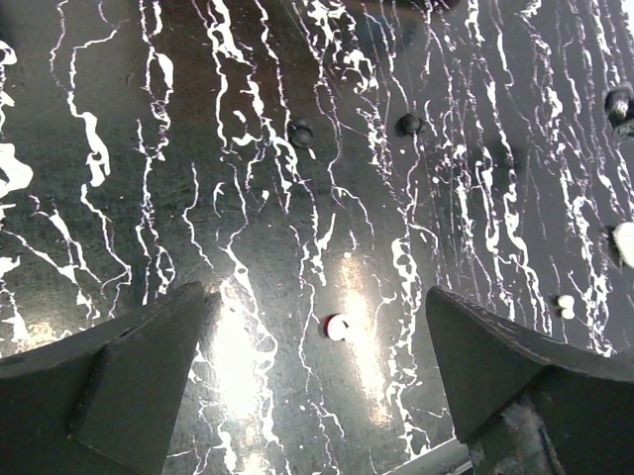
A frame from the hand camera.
Q: Looking at this photo, what's the depth of pixel <317, 394>?
A. 31.9 centimetres
B. 61.4 centimetres
A: A
Q: Camera distance of pixel <408, 392>?
A. 55.6 centimetres
B. 86.4 centimetres
C. 35.8 centimetres
A: C
Q: Depth of pixel <471, 437> from the viewer?
A. 3.3 centimetres
B. 18.6 centimetres
C. 5.9 centimetres
D. 10.5 centimetres
A: D
Q: what's the real distance pixel <99, 418> to pixel <577, 335>
A. 55.2 centimetres
B. 116.1 centimetres
C. 244.3 centimetres
D. 513.8 centimetres
A: A
Q: Now determine: pixel <577, 335> or pixel <388, 405>, which is farther from the camera?
A. pixel <388, 405>
B. pixel <577, 335>
A: B
Q: From where this photo was taken, how far away is pixel <99, 418>?
A. 12.2 centimetres
B. 18.9 centimetres
C. 7.8 centimetres
A: C
Q: camera to pixel <430, 360> distance pls
A. 18.7 centimetres
B. 74.6 centimetres
C. 37.4 centimetres
A: C
